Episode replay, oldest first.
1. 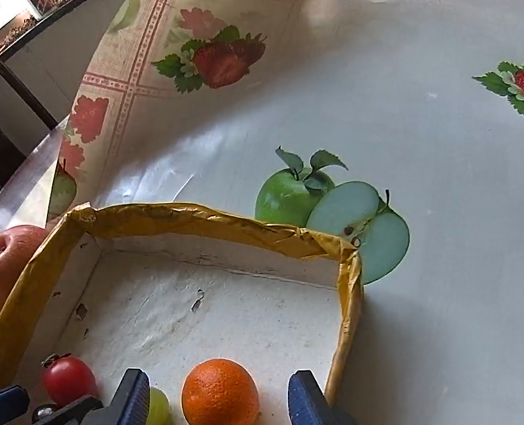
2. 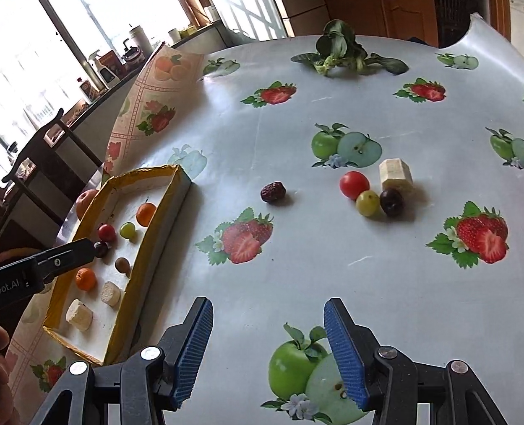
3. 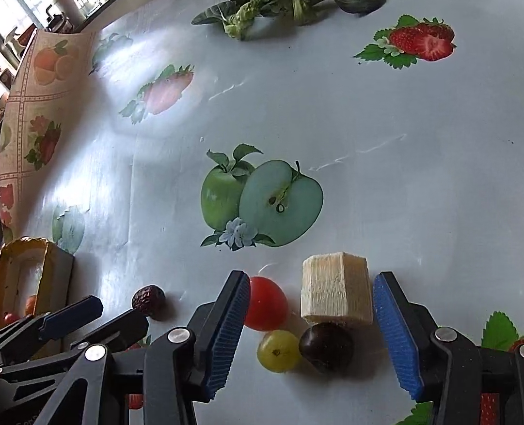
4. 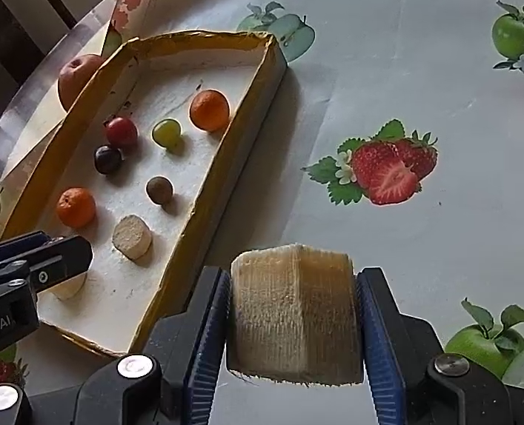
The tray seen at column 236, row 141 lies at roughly 33.7 cm from the camera.
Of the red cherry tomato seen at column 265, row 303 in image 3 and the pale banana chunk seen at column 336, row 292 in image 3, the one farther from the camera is the red cherry tomato.
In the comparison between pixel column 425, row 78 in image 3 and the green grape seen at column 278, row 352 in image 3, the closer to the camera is the green grape seen at column 278, row 352 in image 3.
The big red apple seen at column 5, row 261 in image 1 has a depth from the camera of 19.1 cm.
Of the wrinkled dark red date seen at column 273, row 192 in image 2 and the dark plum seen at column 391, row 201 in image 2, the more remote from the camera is the wrinkled dark red date.
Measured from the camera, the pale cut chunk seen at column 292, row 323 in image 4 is 10.5 cm away.
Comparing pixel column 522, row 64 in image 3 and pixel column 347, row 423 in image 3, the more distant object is pixel column 522, row 64 in image 3.
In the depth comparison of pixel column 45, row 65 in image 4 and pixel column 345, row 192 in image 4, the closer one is pixel column 345, row 192 in image 4.
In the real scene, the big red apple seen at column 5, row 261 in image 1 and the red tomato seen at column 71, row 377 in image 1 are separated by 9.1 cm, point to point.
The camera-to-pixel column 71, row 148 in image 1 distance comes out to 27.4 cm.
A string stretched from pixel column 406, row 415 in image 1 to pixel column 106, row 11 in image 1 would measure 127.4 cm.
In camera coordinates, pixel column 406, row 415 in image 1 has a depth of 13.6 cm.
